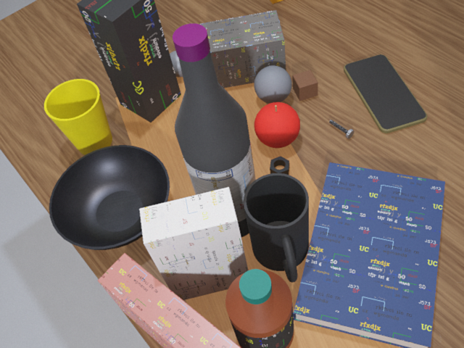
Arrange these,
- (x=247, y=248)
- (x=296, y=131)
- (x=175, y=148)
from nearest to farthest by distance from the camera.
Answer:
(x=247, y=248) < (x=296, y=131) < (x=175, y=148)

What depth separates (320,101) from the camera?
0.77 metres

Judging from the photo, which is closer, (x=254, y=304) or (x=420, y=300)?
(x=254, y=304)

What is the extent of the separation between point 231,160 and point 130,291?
0.17 meters

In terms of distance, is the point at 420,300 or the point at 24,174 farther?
the point at 24,174

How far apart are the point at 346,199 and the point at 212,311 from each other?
21.7cm

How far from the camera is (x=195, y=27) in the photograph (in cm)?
43.8

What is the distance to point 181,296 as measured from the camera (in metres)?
0.61

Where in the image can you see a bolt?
(346, 131)

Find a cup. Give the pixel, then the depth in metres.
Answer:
[74,104], 0.753 metres

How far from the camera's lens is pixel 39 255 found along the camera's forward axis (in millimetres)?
1535

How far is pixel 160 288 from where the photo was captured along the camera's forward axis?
1.724 ft

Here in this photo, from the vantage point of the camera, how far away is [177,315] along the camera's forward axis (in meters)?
0.51

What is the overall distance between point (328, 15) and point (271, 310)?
587mm

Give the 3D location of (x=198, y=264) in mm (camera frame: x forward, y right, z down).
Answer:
(548, -36, 97)

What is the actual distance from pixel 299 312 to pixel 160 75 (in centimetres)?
39.7

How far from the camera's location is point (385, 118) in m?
0.73

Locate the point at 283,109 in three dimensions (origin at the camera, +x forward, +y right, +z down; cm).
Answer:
(69.4, 7.0, -8.8)

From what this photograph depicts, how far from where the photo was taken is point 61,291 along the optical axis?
1.46m
